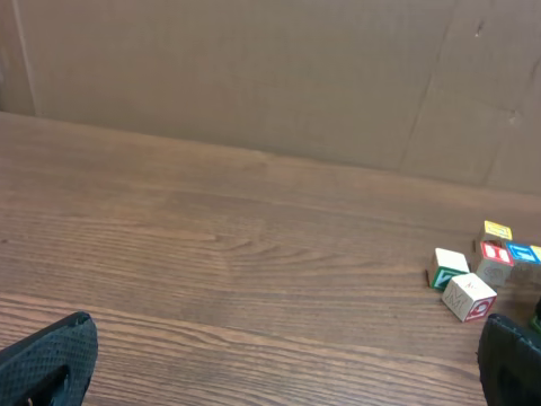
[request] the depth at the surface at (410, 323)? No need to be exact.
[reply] About 33 cm.
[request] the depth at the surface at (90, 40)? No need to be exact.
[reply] About 58 cm.
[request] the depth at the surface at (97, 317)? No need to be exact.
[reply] About 30 cm.
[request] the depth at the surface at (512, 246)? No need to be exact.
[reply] About 40 cm.
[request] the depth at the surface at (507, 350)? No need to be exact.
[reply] About 8 cm.
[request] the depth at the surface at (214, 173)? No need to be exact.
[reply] About 54 cm.
